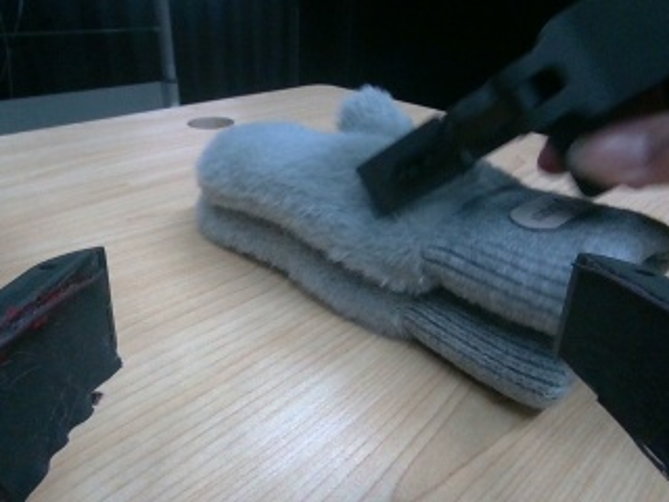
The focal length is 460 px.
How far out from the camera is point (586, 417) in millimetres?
171

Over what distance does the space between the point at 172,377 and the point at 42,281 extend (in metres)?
0.11

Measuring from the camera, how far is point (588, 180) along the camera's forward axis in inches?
6.33

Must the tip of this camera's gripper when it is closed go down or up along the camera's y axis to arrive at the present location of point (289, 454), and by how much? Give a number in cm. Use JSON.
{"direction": "down", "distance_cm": 5.9}

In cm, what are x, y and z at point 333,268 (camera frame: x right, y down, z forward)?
(-0.1, 0.8, 21.4)

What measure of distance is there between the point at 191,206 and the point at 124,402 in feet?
0.56

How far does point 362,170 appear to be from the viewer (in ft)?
0.60

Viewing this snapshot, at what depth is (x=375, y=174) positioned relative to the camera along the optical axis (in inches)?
7.06

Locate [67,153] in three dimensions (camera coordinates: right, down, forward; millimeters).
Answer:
(-236, -86, 380)

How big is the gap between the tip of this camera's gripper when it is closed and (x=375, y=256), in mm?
77

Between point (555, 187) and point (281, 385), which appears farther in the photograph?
point (555, 187)

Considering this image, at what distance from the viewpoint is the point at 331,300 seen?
21.3 centimetres

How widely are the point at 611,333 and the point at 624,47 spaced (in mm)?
86

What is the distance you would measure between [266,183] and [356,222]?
50mm

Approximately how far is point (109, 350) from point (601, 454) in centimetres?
15.8

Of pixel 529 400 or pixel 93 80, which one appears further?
pixel 93 80

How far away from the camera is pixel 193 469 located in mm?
139

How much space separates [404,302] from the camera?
0.20m

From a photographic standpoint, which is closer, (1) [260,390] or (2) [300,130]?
(1) [260,390]

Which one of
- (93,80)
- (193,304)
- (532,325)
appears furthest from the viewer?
(93,80)

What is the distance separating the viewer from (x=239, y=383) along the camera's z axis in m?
0.17

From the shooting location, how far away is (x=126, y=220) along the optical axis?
0.28 meters

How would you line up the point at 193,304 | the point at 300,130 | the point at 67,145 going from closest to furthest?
the point at 193,304, the point at 300,130, the point at 67,145

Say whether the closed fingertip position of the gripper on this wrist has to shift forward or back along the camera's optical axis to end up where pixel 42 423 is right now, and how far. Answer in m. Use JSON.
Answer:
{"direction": "back", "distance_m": 0.051}

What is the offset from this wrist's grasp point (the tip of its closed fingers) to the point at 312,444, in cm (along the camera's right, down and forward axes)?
(-0.7, 5.7, 3.7)

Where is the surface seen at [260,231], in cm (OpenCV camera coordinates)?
(-4.0, -1.1, 23.8)

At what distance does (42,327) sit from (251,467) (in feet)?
0.33
